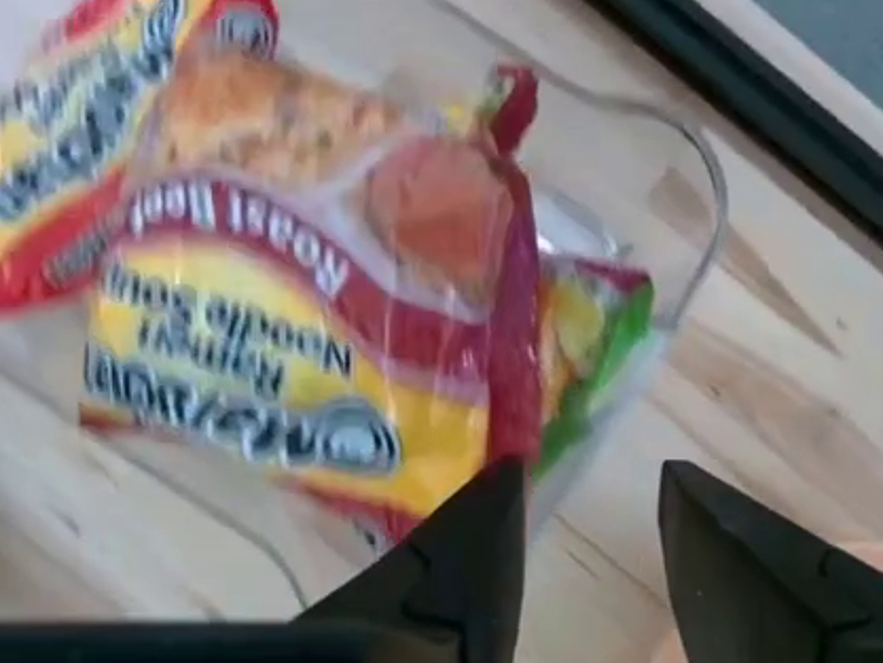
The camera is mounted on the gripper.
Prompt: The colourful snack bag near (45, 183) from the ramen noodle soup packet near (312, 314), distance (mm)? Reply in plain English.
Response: Just about 115 mm.

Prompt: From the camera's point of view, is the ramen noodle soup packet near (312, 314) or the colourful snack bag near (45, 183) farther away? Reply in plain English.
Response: Farther: the colourful snack bag

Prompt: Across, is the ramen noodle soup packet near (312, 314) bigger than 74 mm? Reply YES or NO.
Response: YES.

